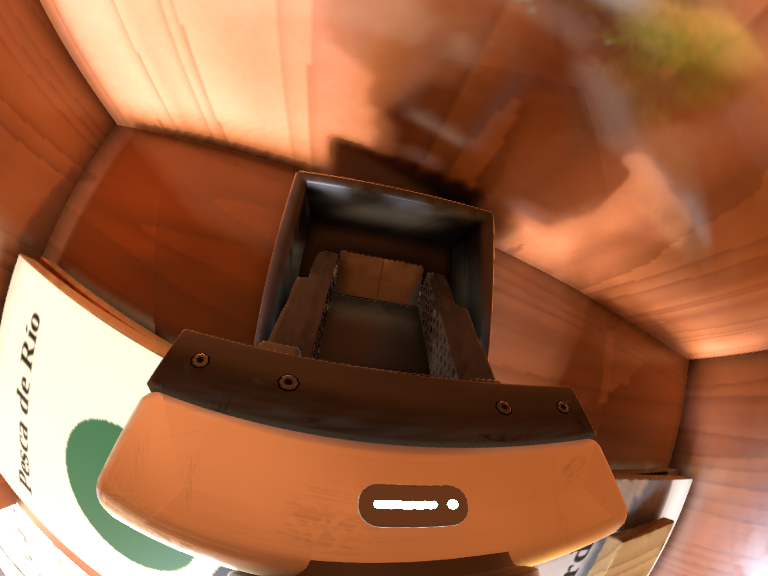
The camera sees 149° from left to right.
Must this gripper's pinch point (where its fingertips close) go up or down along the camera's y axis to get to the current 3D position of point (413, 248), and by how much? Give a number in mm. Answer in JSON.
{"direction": "up", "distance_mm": 19}

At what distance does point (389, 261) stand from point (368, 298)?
0.074 ft

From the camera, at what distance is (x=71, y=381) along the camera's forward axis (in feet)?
0.290

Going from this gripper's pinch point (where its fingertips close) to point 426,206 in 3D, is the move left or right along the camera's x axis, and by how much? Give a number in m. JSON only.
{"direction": "right", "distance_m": 0.022}

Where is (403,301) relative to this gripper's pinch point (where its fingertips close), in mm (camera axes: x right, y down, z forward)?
(12, 12, 1)

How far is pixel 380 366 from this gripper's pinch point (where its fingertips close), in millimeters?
47

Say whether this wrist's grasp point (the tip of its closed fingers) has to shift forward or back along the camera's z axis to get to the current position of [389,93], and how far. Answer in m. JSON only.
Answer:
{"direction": "back", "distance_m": 0.049}

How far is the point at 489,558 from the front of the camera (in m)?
0.029

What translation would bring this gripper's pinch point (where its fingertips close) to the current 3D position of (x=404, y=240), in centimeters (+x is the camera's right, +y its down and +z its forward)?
(1.4, -2.4, 2.1)

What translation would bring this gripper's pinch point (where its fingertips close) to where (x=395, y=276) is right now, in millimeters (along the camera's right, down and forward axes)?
(8, -1, 2)

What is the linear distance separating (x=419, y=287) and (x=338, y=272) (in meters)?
0.044

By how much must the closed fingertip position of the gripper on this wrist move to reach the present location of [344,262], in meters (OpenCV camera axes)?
(-0.018, -0.009, -0.001)

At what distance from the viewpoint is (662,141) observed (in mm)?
65

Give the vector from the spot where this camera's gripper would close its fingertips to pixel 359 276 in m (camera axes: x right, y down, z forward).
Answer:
(-0.011, -0.001, -0.001)

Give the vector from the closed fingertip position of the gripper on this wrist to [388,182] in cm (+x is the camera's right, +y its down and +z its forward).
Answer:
(0.5, -5.8, 1.4)

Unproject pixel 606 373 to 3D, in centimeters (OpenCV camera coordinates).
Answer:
(18.6, 7.2, 18.9)

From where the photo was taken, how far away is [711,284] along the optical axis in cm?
10.7

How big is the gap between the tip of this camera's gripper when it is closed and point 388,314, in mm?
22

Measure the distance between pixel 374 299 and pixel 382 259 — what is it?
2.2 cm

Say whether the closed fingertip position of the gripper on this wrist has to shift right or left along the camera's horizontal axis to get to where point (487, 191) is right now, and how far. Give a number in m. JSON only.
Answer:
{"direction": "right", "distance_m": 0.057}
